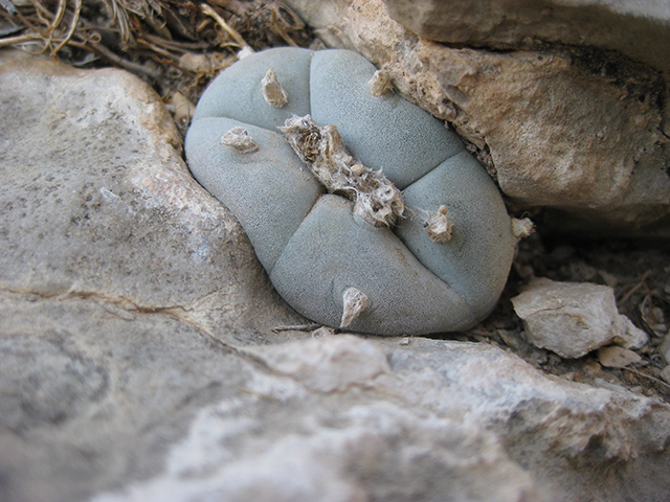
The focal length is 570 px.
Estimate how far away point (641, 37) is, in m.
0.077
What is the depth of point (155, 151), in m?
0.098
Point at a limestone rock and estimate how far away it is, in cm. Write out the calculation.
Pixel: (574, 318)
Opposite edges: (512, 302), (646, 335)
Size in the image = sqrt((646 - 512)**2 + (335 - 302)**2) = 138 px
Actual size ~ 2.4 cm
Distance = focal length * actual size / size in the image = 570 * 2.4 / 138 = 9.9 cm
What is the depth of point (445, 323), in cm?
9.4
